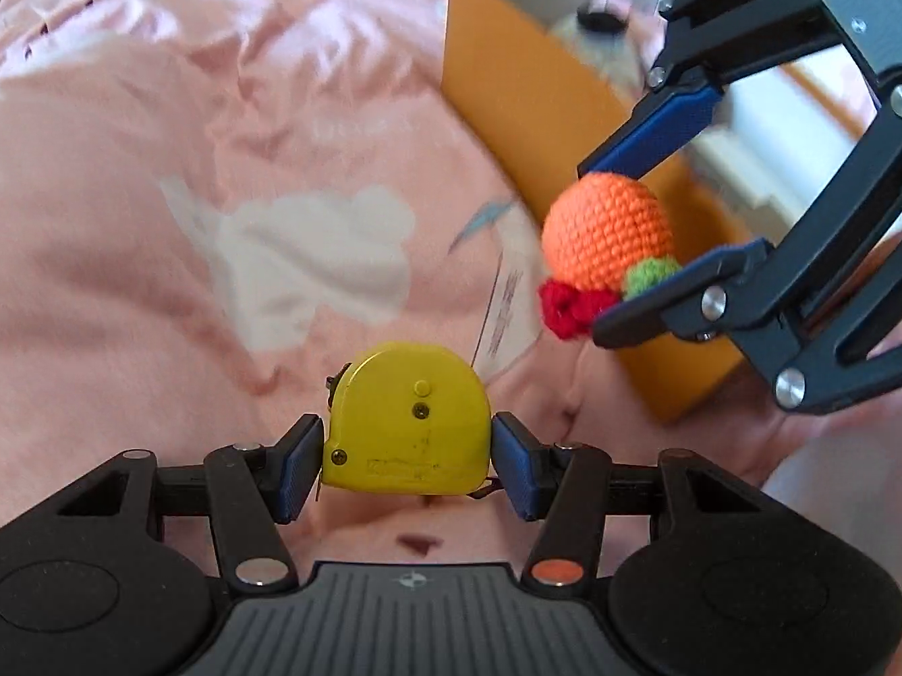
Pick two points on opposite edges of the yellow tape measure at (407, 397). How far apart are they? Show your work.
Actual span ≈ 4.7 cm
Endpoints: (404, 494), (410, 342)
Apparent span = √((410 − 404)² + (494 − 342)²) = 152 px
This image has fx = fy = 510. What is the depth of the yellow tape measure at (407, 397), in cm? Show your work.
Distance = focal length × actual span ÷ apparent span = 510 × 4.7 ÷ 152 = 15.8 cm
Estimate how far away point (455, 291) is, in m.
0.259
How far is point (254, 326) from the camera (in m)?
0.236
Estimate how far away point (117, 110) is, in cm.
22.7
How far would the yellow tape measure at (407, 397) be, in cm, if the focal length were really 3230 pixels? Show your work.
Distance = focal length × actual span ÷ apparent span = 3230 × 4.7 ÷ 152 = 99.9 cm
